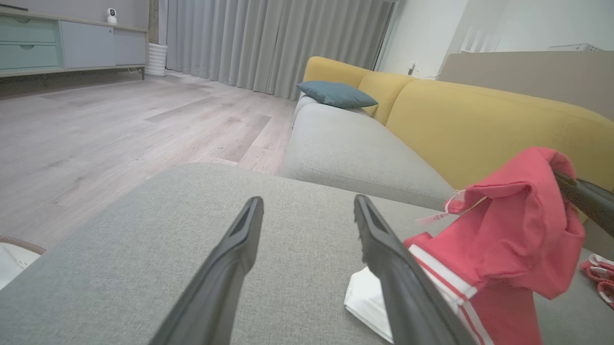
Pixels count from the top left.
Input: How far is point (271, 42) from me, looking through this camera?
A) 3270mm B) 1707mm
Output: A
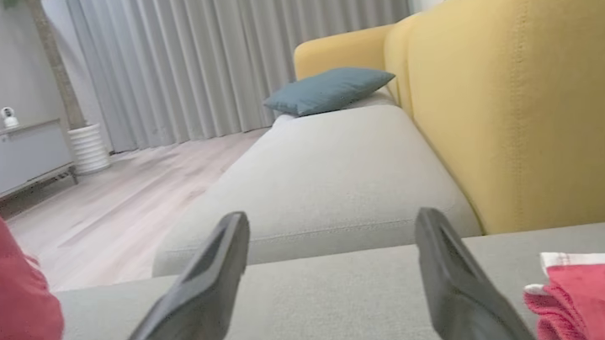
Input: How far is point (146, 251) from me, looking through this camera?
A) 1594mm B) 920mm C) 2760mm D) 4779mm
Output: A
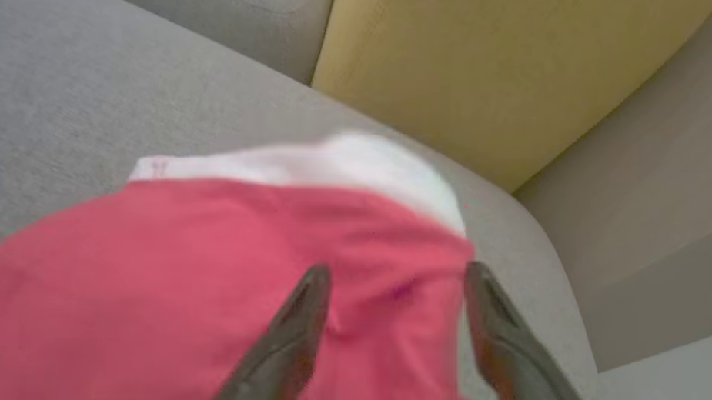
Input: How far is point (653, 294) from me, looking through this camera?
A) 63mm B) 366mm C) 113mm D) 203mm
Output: B
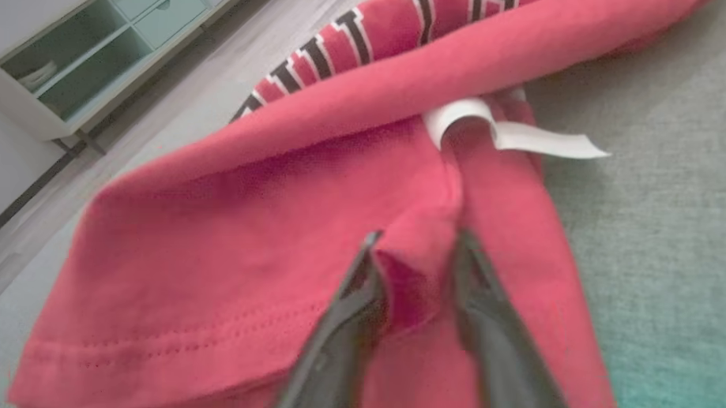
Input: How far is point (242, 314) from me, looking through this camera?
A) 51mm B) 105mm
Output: B
